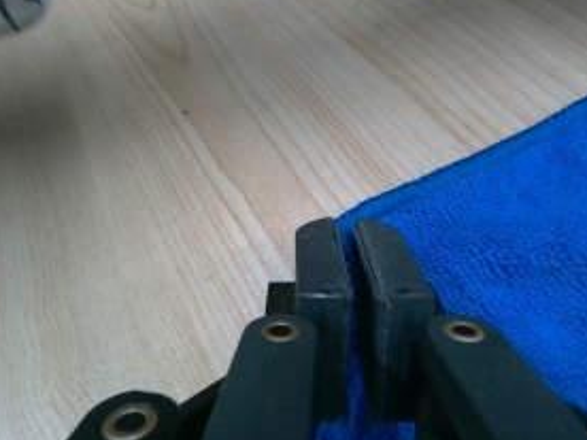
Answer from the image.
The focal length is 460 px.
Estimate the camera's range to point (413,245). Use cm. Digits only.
11.0
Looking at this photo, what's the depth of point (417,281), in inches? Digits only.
3.2
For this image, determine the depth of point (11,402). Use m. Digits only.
0.115
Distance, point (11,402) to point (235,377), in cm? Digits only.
8.7
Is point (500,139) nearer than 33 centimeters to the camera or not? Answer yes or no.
yes
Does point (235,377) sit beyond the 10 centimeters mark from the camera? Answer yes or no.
no
